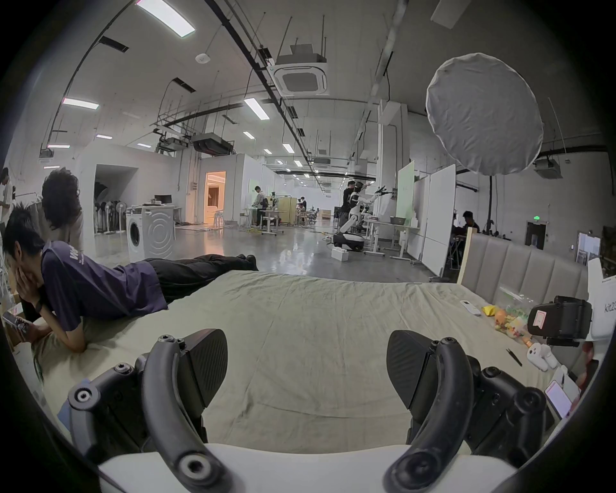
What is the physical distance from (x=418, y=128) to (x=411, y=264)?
17.850 ft

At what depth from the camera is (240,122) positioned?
234.31 inches

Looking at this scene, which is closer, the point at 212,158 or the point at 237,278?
the point at 237,278

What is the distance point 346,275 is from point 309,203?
5.156m

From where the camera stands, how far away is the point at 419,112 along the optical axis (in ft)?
14.829

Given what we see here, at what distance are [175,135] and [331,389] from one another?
837.3 centimetres

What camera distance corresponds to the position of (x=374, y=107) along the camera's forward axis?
479.3cm

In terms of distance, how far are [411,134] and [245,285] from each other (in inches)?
288.33

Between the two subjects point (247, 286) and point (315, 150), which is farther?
point (315, 150)

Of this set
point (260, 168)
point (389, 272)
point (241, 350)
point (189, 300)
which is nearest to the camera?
point (241, 350)

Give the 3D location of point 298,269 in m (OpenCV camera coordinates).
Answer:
(-0.140, 0.330, 2.719)

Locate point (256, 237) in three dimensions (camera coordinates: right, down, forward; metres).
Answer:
(-1.416, -0.269, 4.911)

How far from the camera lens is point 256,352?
42.1 cm

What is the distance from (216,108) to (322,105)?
3.635m

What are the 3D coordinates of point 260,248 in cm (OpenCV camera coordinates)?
(-102.2, 1.8, 385.0)

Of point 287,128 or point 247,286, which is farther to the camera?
point 287,128

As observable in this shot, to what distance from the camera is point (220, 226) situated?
6.228m

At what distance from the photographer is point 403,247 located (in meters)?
3.733

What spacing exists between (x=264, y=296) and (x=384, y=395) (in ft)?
1.917

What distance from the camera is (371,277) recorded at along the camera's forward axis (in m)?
2.482

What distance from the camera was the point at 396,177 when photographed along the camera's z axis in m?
5.243

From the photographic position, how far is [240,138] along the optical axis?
663.1 cm

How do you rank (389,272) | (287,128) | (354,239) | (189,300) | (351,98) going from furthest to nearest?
(287,128)
(351,98)
(354,239)
(389,272)
(189,300)
